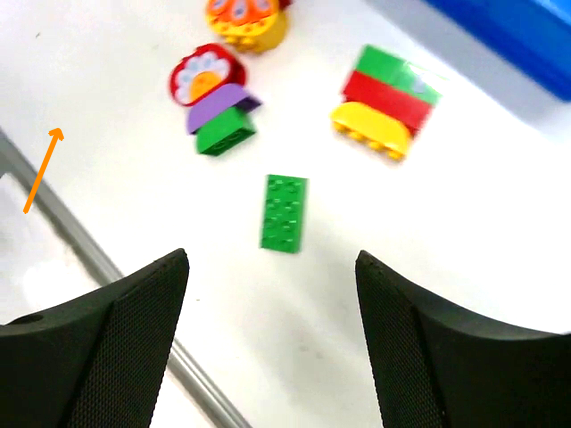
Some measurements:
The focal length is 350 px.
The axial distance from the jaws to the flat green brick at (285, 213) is 10.7 cm.
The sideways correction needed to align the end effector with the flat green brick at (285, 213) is 0.5 cm right.
